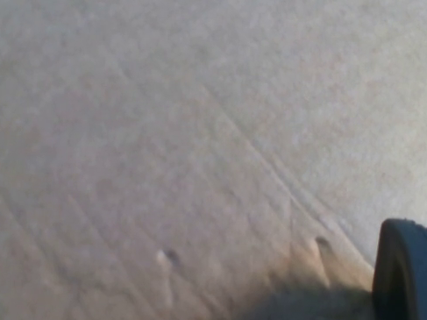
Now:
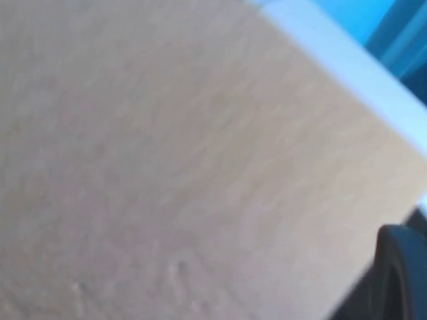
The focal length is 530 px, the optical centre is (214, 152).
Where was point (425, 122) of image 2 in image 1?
out of view
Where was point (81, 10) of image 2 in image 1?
out of view
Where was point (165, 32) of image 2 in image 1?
out of view
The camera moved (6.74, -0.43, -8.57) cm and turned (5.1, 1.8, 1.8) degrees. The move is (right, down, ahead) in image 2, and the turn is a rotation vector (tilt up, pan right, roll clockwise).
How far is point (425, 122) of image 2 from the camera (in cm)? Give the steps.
Same point in image 1: out of view, so can't triangulate
Depth ≈ 76.5 cm
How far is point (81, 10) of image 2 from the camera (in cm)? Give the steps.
Same point in image 1: out of view, so can't triangulate
Depth ≈ 29.7 cm
